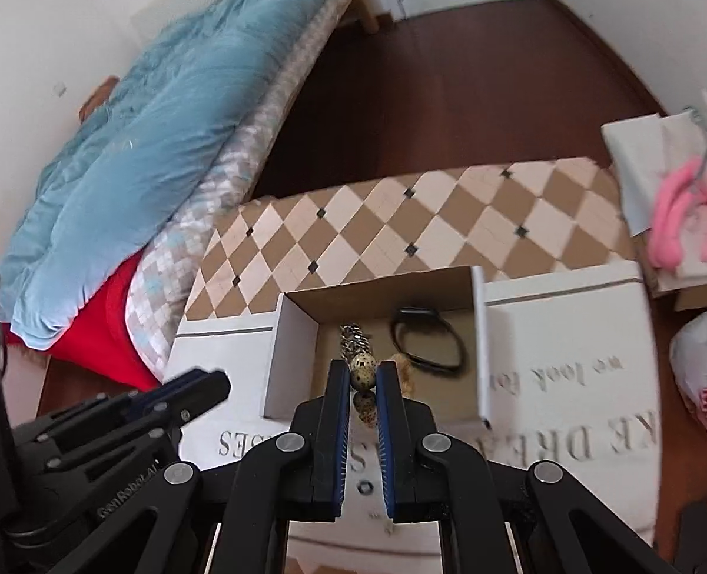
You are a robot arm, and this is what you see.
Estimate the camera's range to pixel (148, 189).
roughly 52.9 cm
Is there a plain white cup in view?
no
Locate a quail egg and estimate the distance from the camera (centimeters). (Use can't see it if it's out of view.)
(365, 370), 12.8 cm
